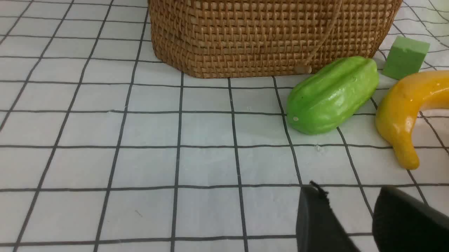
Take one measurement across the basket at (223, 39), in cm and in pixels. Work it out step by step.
Physical size ≈ 24.4 cm
Opposite edges: (151, 39), (383, 39)
Apparent size = 383 - 151 = 232 px
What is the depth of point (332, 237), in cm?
8.2
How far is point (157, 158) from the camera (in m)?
0.251
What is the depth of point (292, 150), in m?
0.269
